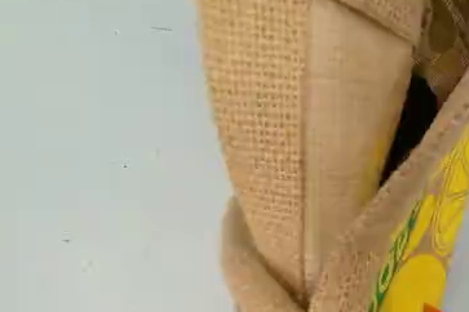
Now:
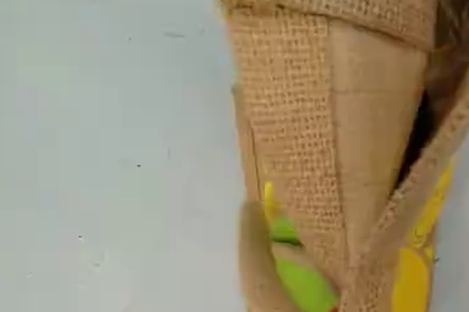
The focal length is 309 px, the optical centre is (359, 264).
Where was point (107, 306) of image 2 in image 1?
out of view
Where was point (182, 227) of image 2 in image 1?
[174, 230]
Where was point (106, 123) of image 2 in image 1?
[93, 121]
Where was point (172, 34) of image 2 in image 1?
[162, 26]
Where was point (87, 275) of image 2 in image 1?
[75, 280]
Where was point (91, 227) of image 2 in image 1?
[78, 230]
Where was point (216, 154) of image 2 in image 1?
[209, 153]
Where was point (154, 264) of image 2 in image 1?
[145, 269]
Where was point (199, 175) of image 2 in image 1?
[191, 176]
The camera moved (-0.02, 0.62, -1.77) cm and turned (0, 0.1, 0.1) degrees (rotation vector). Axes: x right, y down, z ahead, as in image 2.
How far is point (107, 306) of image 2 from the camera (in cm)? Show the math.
Match in image 1: out of view, so can't triangulate
Depth ≈ 41.0 cm
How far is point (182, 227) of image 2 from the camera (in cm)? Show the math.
Match in image 1: (174, 230)
Lens distortion: small
With the camera's turn undone = (174, 230) rotated by (0, -0.1, -0.1) degrees = (173, 230)
Shift in x = 173 − 182 = -9 px, too small to triangulate
Depth ≈ 37.0 cm
